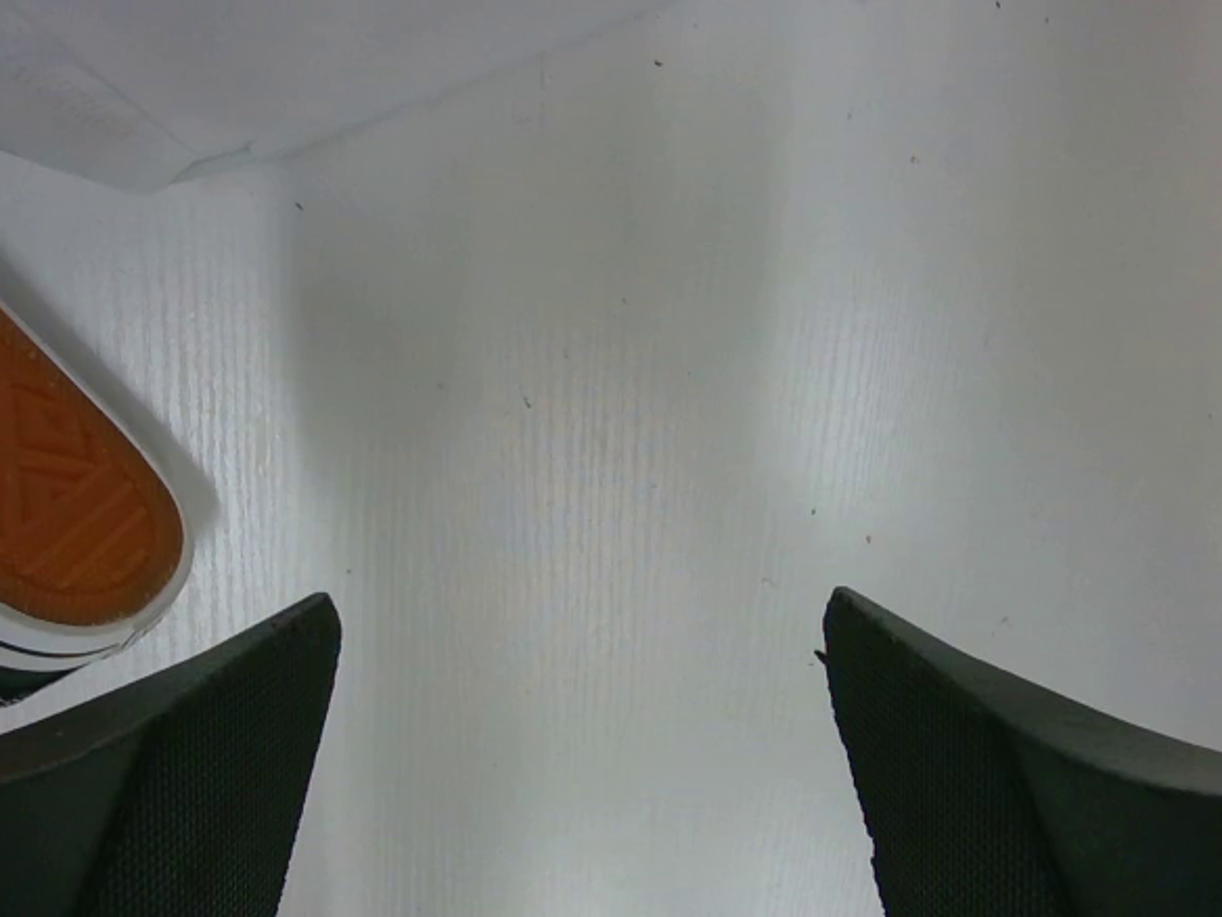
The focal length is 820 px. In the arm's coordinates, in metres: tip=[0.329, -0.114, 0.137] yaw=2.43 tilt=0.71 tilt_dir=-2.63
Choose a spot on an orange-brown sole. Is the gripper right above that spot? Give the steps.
Orange-brown sole: pixel (30, 493)
Going straight down, the gripper lands at: (470, 481)
Offset right in the image ≈ -0.112 m
Offset up in the image ≈ 0.013 m
Image right, in the arm's axes = (cos(yaw), sin(yaw)) = (cos(2.43), sin(2.43)) = (-0.757, 0.653)
Image up, in the arm's axes = (-sin(yaw), cos(yaw)) = (-0.653, -0.757)
Move = offset right × image right + offset up × image up = -0.112 × (-0.757, 0.653) + 0.013 × (-0.653, -0.757) = (0.076, -0.083) m
Target = tip + move = (0.329, -0.114) + (0.076, -0.083) = (0.405, -0.197) m
Length of the move = √(0.076² + (-0.083)²) = 0.113 m
Lined up (within 0.02 m)? 0.113 ≥ 0.02, so no
